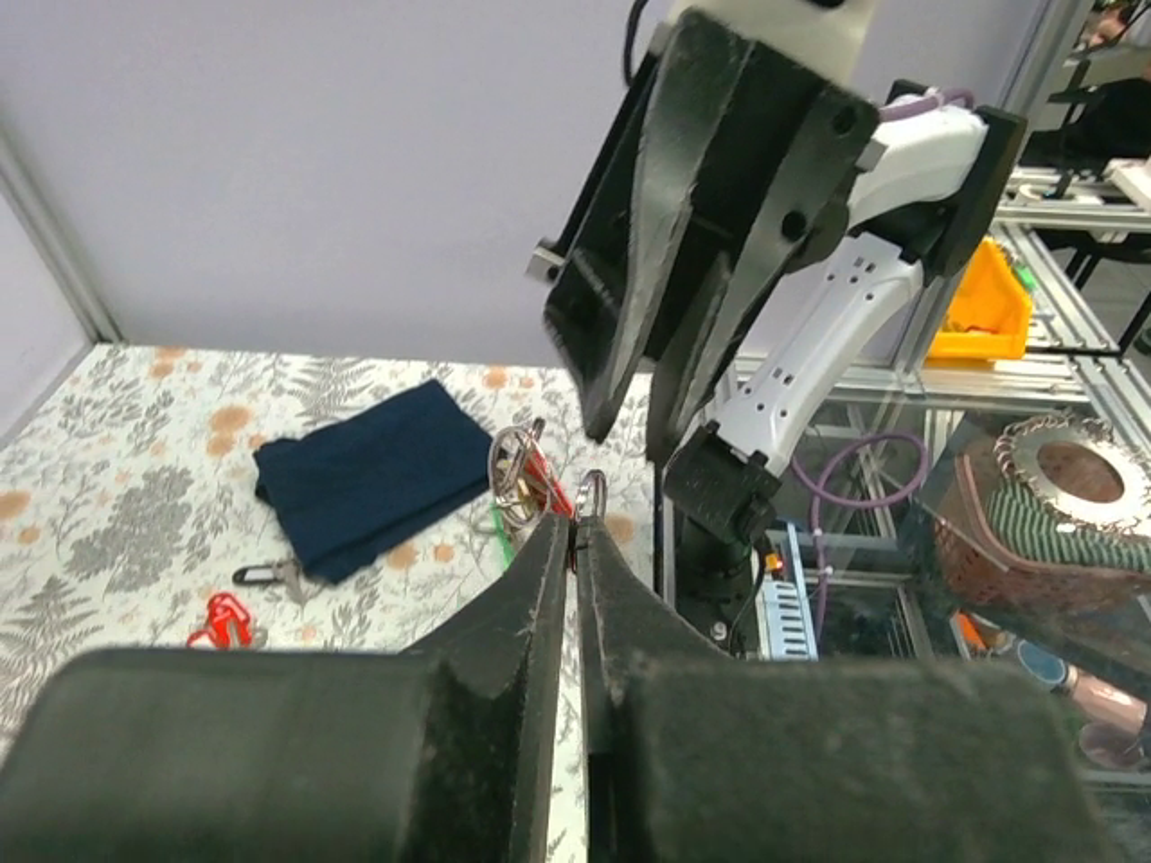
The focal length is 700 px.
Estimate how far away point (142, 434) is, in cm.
76.8
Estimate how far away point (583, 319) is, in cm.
22.2
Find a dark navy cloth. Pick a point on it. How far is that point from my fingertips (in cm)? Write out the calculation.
Where the fingertips would meet: pixel (561, 528), depth ≈ 14.9 cm
Dark navy cloth: pixel (356, 486), depth ≈ 68.7 cm
Forward = object depth - fingertip depth = 68.7 - 14.9 = 53.8 cm
Right of the fingertips ≈ -21.5 cm
Down from the fingertips ≈ 2.6 cm
Straight-line distance = √(forward² + right² + down²) = √(53.8² + (-21.5)² + 2.6²) = 58.0 cm
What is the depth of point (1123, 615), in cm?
62.6
